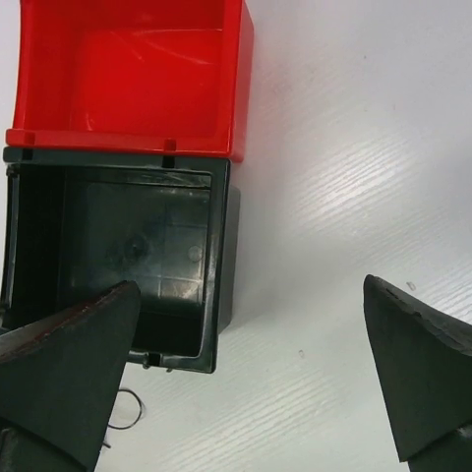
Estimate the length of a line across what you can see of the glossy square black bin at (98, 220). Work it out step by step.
Physical size ~ 15.9 cm
Opposite edges: (6, 253), (233, 266)
Apparent size = sqrt((233 - 6)**2 + (266 - 253)**2) = 227 px
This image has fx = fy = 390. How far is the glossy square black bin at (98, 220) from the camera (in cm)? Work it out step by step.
Distance = focal length * physical size / apparent size = 390 * 15.9 / 227 = 27.3 cm
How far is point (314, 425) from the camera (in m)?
0.281
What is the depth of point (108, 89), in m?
0.302
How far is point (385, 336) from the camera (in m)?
0.123
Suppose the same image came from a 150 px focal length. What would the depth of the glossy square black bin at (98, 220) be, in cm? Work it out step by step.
Distance = focal length * physical size / apparent size = 150 * 15.9 / 227 = 10.5 cm
